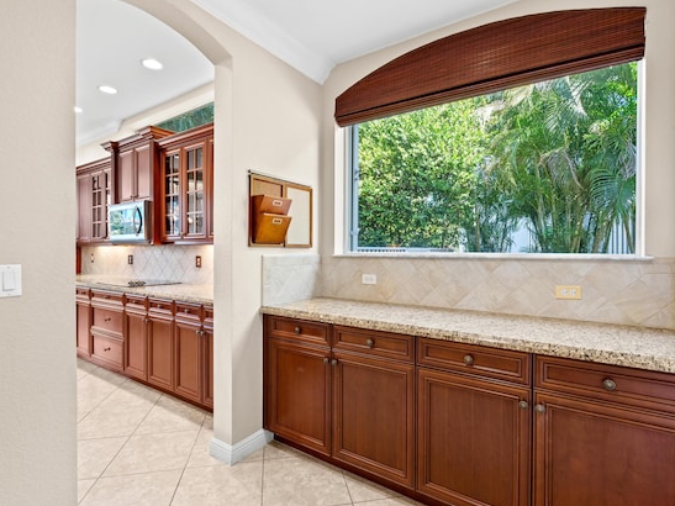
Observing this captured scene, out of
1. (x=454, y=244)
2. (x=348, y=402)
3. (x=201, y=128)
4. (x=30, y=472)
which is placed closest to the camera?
(x=30, y=472)

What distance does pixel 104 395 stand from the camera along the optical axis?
3.29 metres

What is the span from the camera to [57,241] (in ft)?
4.66

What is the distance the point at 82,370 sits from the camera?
12.8 ft

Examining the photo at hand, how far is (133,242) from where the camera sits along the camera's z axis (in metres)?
3.88

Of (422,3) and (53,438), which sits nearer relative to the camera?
(53,438)

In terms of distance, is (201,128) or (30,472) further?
(201,128)

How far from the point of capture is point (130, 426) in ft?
9.03

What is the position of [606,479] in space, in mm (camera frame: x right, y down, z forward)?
(1064, 895, 1435)

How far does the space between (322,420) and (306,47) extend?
2.58 m

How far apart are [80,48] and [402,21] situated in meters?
2.46

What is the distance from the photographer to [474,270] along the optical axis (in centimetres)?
233

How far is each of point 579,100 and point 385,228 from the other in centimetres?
148

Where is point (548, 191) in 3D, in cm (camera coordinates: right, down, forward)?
(132, -38, 226)

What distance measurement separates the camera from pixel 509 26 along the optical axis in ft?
7.18

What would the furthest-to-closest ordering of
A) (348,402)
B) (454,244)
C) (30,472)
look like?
(454,244), (348,402), (30,472)

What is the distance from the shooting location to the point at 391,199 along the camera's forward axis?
289cm

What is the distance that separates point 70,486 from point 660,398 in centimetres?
226

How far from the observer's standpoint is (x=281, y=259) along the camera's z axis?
2613 mm

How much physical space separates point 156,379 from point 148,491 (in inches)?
52.3

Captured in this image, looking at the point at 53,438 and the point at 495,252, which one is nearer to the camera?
the point at 53,438

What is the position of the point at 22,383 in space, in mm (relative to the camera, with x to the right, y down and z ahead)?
(-1130, 468, 1330)

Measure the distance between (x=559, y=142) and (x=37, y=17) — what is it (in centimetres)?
262
